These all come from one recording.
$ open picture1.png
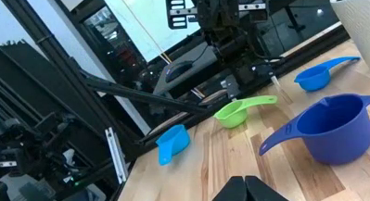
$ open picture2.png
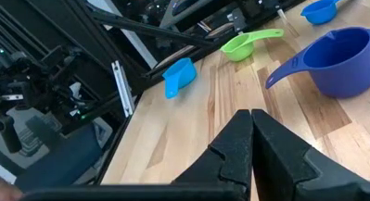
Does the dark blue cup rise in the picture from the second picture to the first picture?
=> No.
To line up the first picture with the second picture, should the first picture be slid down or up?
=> Up.
